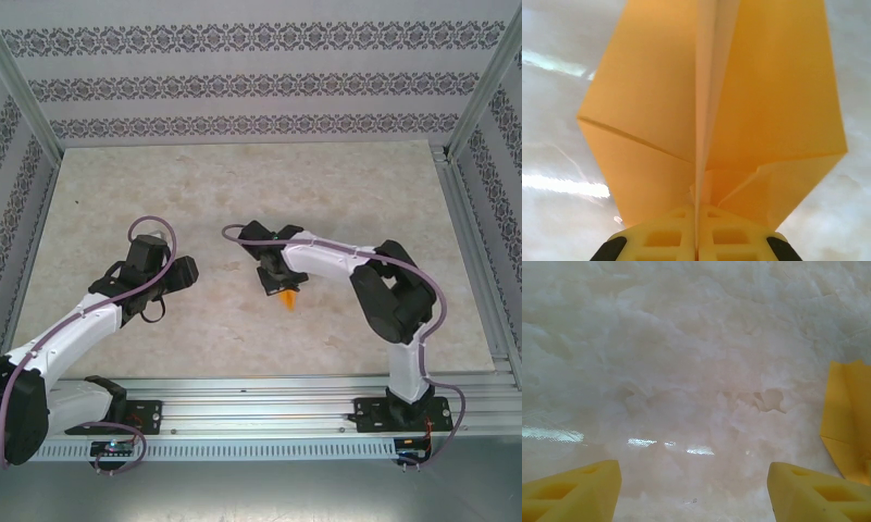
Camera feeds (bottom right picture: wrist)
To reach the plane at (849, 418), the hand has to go right.
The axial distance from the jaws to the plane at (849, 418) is 15.8 centimetres.
